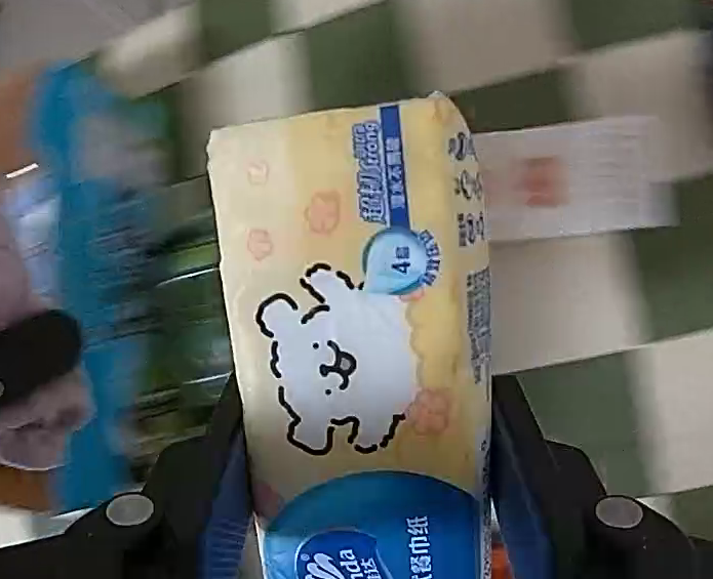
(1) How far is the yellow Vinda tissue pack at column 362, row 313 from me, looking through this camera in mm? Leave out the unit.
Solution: 95
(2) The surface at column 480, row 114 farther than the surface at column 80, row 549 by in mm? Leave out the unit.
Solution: 242
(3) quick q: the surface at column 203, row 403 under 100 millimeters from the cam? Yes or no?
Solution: no
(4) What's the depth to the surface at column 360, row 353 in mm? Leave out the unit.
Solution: 96
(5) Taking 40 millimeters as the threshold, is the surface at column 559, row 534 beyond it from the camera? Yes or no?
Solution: yes
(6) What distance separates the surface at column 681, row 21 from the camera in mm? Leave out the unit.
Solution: 267
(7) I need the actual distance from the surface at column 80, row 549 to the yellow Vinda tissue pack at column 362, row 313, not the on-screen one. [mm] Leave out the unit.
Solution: 53
